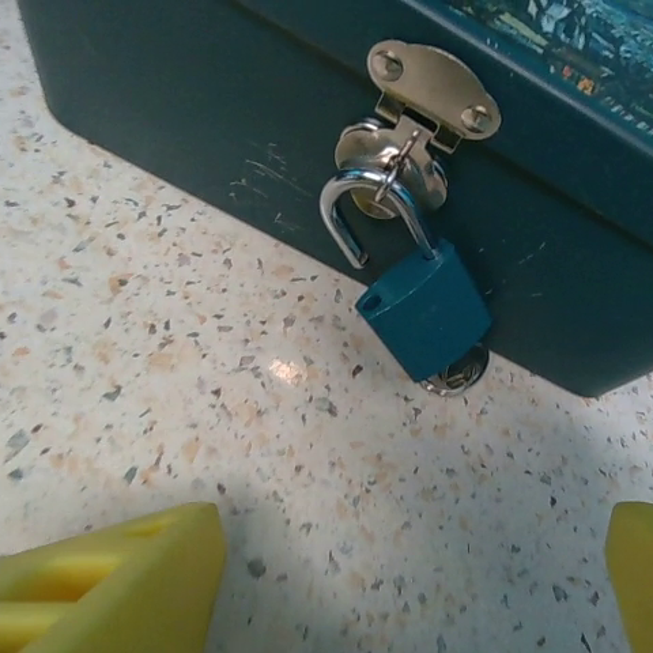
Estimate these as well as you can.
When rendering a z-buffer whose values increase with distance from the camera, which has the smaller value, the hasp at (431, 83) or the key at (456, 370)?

the hasp

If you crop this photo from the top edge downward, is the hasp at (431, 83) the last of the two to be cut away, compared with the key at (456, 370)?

no

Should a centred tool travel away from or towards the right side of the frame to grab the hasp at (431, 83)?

towards

